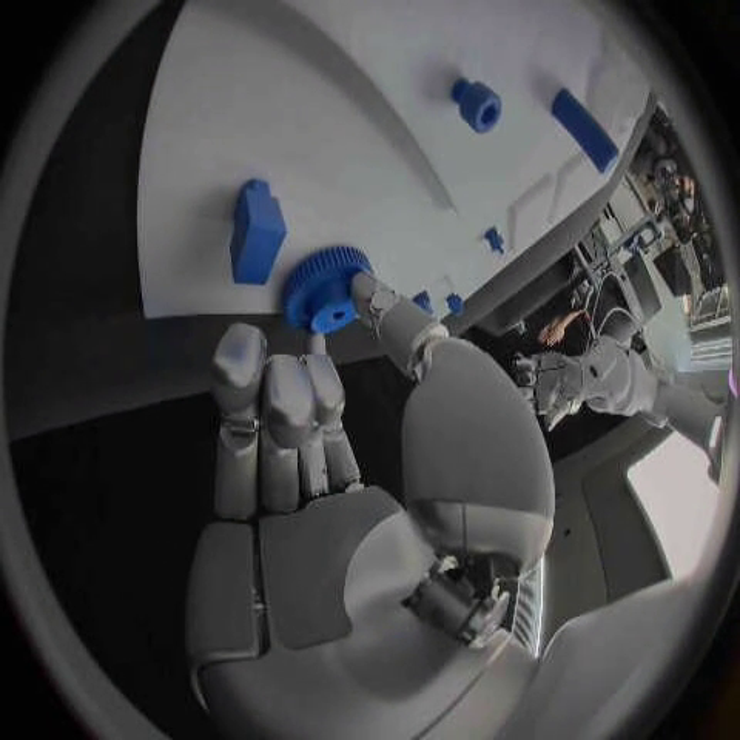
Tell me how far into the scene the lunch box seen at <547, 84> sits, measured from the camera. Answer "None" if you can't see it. None
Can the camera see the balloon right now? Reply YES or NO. NO
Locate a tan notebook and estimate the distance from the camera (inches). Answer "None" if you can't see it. None
